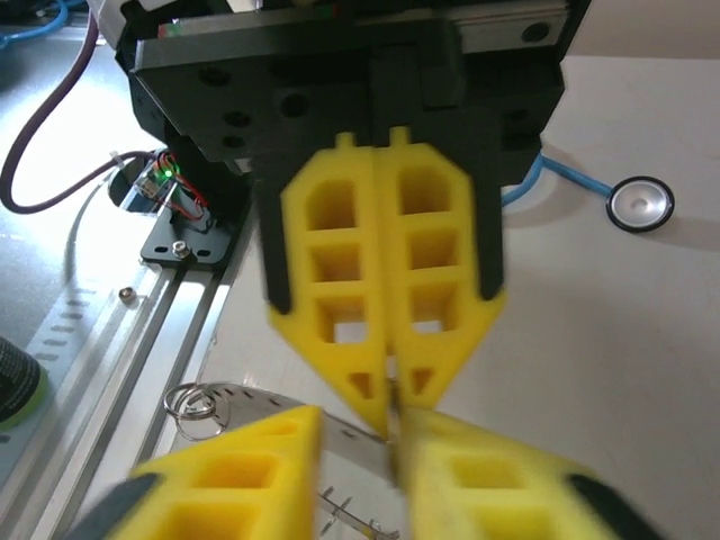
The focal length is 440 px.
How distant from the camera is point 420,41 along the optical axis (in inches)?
3.72

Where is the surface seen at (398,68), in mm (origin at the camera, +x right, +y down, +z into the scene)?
(9, -43, 93)

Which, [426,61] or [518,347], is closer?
[426,61]

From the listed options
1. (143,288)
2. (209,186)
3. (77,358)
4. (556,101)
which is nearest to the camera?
(556,101)

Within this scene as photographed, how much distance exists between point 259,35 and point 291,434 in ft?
0.271

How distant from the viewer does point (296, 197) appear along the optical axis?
0.093 m

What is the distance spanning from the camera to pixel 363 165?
9.1cm

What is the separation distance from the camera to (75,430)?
266 mm

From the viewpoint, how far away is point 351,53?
3.82 inches

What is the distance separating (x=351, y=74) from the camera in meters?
0.099

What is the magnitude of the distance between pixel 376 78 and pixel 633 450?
259mm

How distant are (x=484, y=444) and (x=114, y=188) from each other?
1.377ft

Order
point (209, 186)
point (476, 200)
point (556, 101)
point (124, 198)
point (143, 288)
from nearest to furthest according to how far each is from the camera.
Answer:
1. point (476, 200)
2. point (556, 101)
3. point (143, 288)
4. point (209, 186)
5. point (124, 198)

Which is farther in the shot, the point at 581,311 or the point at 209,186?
the point at 209,186

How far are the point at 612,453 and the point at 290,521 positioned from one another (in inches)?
9.67

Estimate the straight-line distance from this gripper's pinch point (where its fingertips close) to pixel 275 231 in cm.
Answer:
4.6

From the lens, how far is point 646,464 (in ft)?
0.795

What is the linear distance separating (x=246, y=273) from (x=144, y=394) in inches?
4.23

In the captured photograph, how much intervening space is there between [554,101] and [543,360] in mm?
207

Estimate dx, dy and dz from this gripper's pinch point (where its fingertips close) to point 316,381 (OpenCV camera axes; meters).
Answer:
(-0.027, 0.037, 0.186)

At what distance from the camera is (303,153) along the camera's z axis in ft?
0.307

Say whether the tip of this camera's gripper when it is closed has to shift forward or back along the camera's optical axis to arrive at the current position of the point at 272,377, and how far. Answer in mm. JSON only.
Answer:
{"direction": "forward", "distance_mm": 189}

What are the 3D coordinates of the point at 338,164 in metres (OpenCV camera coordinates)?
(-0.004, -0.022, 0.092)

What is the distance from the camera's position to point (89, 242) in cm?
36.1

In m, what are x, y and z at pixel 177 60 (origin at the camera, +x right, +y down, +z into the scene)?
(-0.039, -0.045, 0.094)

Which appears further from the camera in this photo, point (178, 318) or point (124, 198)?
point (124, 198)

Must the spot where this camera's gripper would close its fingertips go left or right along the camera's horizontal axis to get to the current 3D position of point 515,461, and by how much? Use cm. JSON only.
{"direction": "right", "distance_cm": 2.4}
